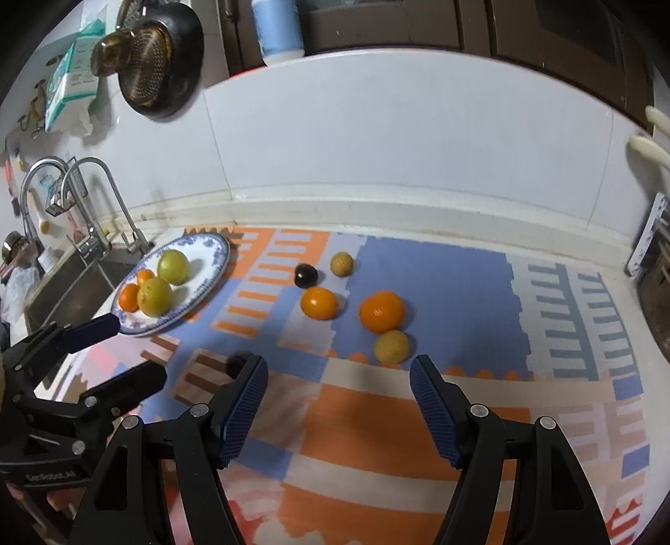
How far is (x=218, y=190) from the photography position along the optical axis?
40.4 cm

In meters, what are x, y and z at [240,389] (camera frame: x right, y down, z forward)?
(-0.038, 0.039, 0.089)

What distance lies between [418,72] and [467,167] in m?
0.135

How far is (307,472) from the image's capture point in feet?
0.487

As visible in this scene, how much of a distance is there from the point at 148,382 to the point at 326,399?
13.3 cm

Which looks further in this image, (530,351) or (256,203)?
(256,203)

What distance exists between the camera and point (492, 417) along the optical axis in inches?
2.68

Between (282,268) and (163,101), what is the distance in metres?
0.348

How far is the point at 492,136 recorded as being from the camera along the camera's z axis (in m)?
0.232

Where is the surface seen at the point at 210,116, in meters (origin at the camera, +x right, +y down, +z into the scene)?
(-0.201, -0.269, 0.300)

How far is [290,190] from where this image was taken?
37.0 cm

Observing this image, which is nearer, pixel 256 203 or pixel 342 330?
pixel 342 330

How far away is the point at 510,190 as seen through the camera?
271 mm

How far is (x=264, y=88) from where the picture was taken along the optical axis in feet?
0.851

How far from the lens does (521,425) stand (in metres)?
0.066

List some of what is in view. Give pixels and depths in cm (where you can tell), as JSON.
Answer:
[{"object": "bottle", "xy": [278, 29]}, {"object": "blue-and-white plate", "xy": [213, 260], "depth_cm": 33.5}, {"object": "pan", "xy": [161, 75]}, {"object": "yellow fruit", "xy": [391, 346], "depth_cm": 19.5}, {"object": "orange", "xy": [381, 311], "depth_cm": 21.1}, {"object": "tap", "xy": [120, 196]}]

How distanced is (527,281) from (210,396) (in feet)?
1.195

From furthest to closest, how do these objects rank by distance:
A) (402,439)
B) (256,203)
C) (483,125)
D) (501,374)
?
(256,203) → (483,125) → (501,374) → (402,439)
